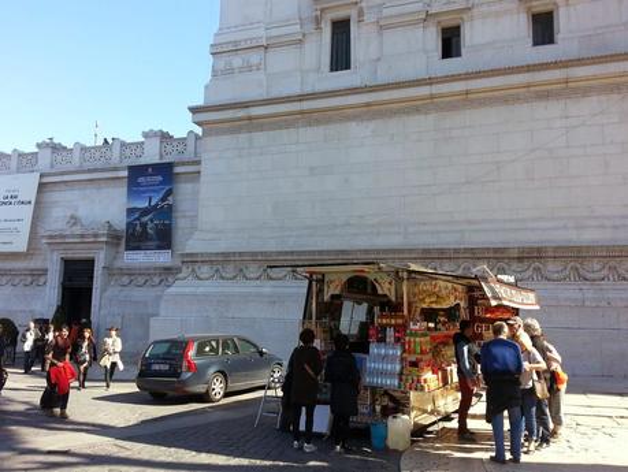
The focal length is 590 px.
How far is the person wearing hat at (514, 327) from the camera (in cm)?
898.4
